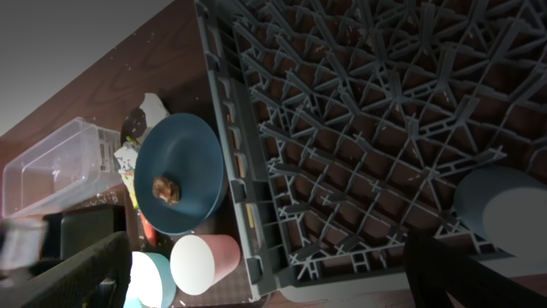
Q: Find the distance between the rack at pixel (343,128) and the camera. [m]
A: The range from the camera to the rack at pixel (343,128) is 0.382 metres.
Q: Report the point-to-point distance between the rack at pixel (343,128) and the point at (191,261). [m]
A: The point at (191,261) lies at a distance from the rack at pixel (343,128) of about 0.277 metres.
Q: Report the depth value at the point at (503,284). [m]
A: Along the camera's viewing axis, the point at (503,284) is 0.063 metres out.
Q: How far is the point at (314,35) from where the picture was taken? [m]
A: The distance from the camera to the point at (314,35) is 0.416 metres.
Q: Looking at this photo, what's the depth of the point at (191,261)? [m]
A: From the viewpoint of this photo, the point at (191,261) is 0.380 metres away.
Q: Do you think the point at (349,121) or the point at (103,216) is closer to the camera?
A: Checking the point at (349,121) against the point at (103,216), the one with less depth is the point at (349,121).
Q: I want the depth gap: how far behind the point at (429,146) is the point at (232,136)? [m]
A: With the point at (429,146) set to zero depth, the point at (232,136) sits at 0.050 metres.
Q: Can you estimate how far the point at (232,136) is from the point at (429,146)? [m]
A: Between the point at (429,146) and the point at (232,136), the distance is 0.248 metres.
